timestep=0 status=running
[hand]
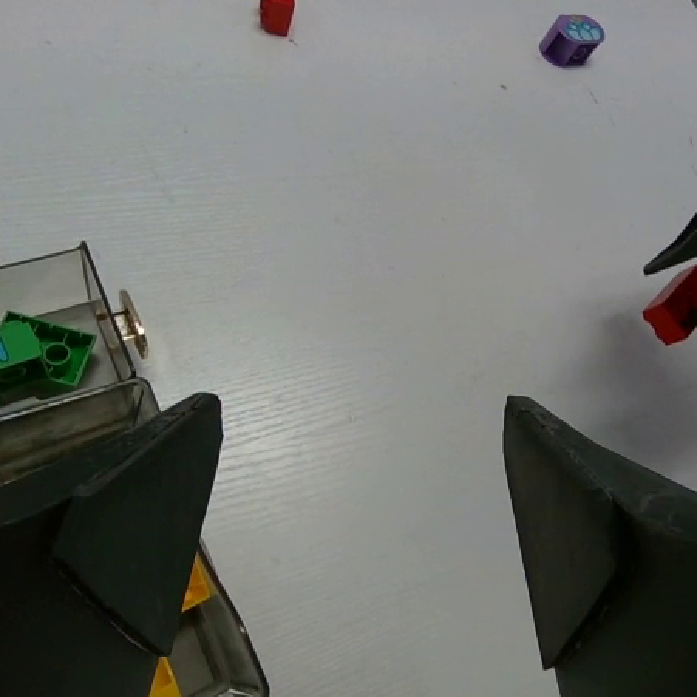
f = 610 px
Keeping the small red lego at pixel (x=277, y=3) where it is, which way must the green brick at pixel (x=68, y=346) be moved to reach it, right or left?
right
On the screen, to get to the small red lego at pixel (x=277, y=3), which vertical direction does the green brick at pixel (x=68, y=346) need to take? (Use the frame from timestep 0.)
up
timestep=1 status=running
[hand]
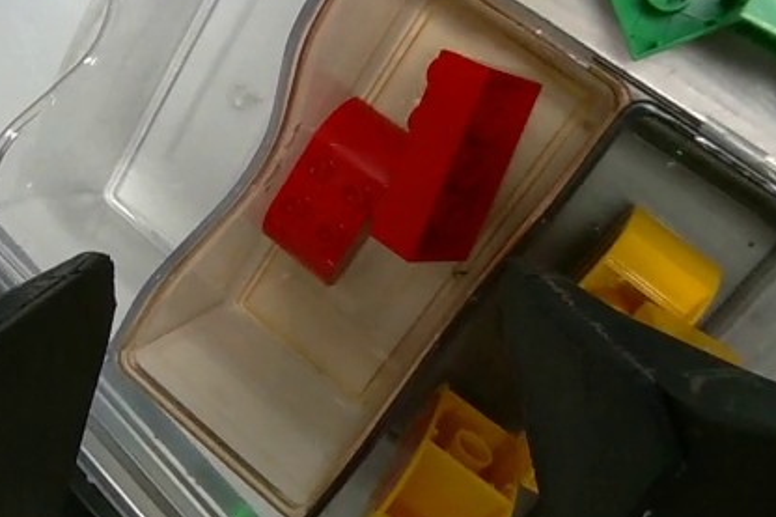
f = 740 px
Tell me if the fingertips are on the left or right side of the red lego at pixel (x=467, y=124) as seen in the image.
left
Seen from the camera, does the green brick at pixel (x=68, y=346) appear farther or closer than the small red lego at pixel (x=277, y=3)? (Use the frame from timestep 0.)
closer
